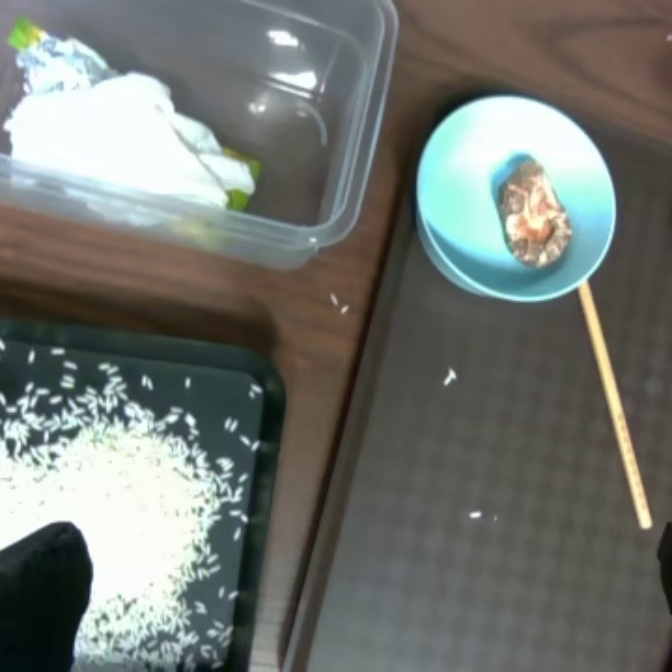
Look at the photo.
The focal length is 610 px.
Seen in this image, does the blue bowl located at (504, 129) lie right or left of the gripper? right
Given the location of the blue bowl located at (504, 129), what camera-frame translation (left/right, up/down, forward/back) would bring the black tray located at (482, 570) to it? Answer in inches. Count right and down and forward as positive. 0.7, -10.5, 0.7
